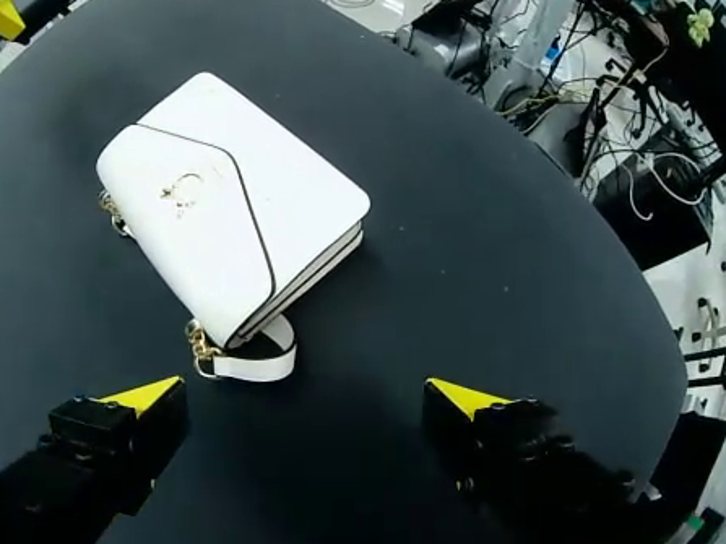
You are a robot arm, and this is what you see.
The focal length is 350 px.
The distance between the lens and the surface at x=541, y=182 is 0.313 metres.
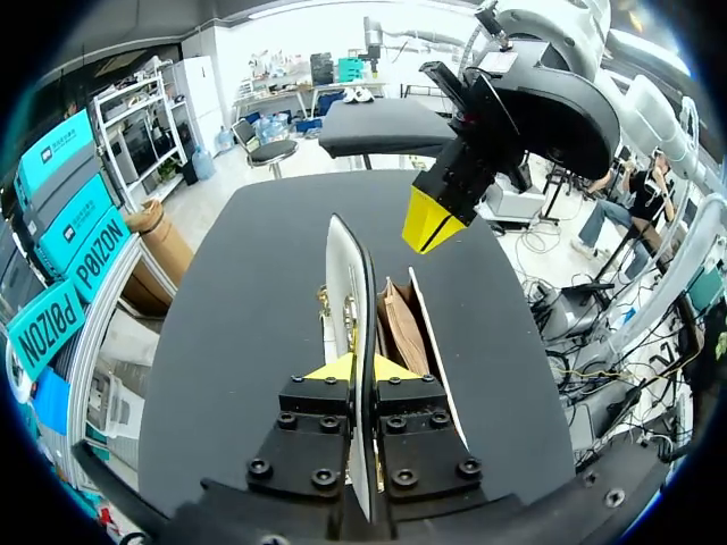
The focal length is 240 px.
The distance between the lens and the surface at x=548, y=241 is 1.585 metres.
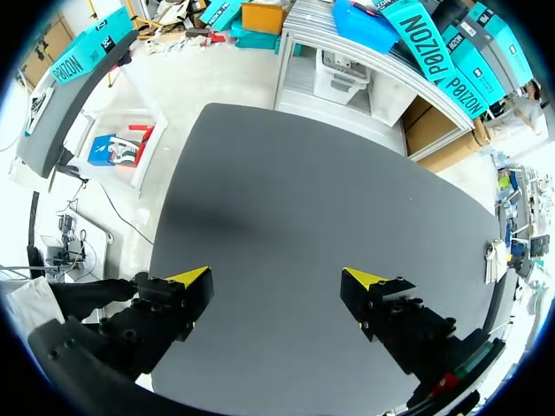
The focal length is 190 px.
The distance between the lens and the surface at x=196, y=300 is 0.086 metres.
